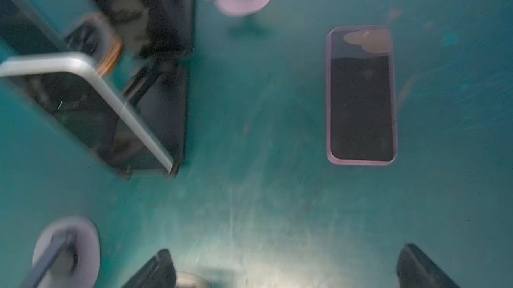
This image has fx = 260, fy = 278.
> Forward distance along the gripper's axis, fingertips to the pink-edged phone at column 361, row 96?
20.7 cm
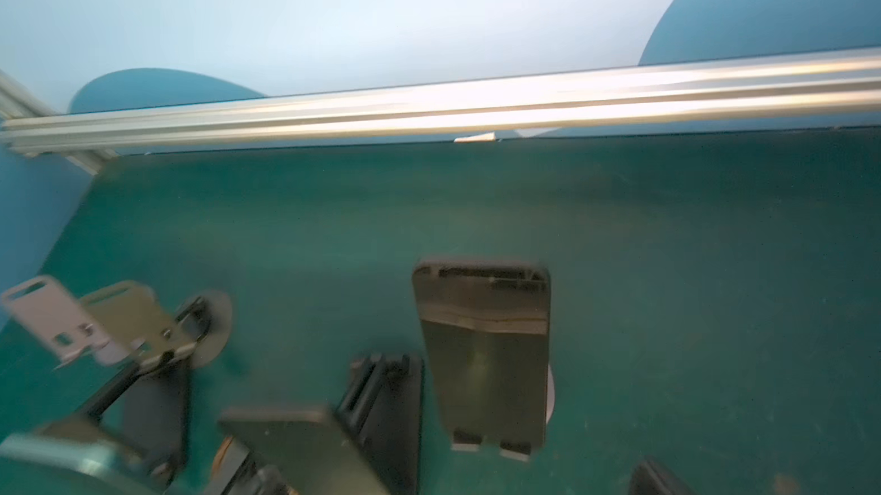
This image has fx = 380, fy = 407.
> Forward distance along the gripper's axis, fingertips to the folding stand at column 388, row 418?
17.2 cm
